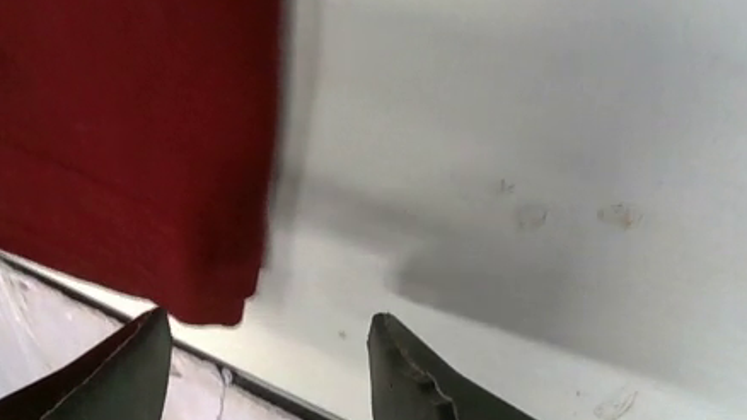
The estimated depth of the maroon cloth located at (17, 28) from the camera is 15.7 centimeters.
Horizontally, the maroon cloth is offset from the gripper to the left.
